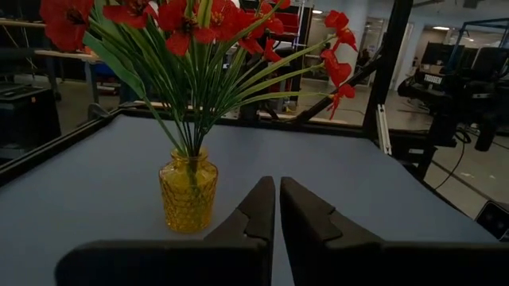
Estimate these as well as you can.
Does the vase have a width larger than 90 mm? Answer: No
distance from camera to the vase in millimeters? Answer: That's 311 mm.
